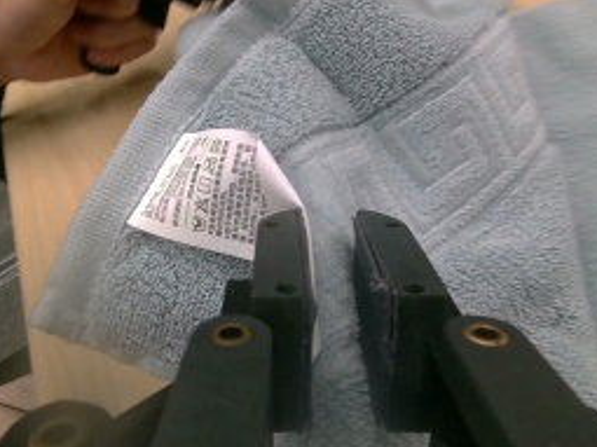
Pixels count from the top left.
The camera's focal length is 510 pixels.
Prompt: Tell me the distance from the viewpoint to the point at 108,113. Use cm. Tell me briefly.
Response: Looks like 32.6 centimetres.

Prompt: Who's closer to the camera, the point at 73,17 or the point at 277,118? Tell me briefly.
Response: That would be the point at 277,118.

Prompt: Which is nearer to us in this shot, the point at 120,31 or the point at 307,38? Tell me briefly.
Response: I'd say the point at 307,38.

Prompt: Depth estimate for the point at 47,22, please. Use cm. Tell me briefly.
Response: Depth: 27.4 centimetres.

